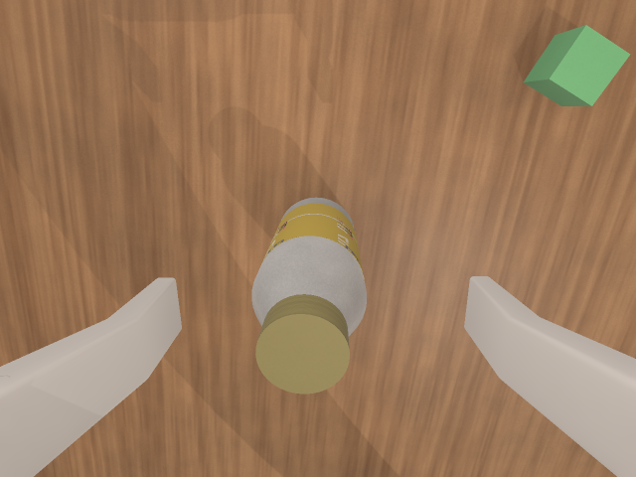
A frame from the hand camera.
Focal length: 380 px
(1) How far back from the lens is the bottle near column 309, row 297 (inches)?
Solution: 5.0 inches.
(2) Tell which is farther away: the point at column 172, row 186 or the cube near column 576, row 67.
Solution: The point at column 172, row 186.
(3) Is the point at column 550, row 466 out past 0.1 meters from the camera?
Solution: Yes.
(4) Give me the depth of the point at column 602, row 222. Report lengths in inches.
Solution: 9.0 inches.
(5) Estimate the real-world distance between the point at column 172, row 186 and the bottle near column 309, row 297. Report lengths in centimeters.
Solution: 14.3 centimeters.
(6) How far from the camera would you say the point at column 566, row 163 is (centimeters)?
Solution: 21.8 centimeters.
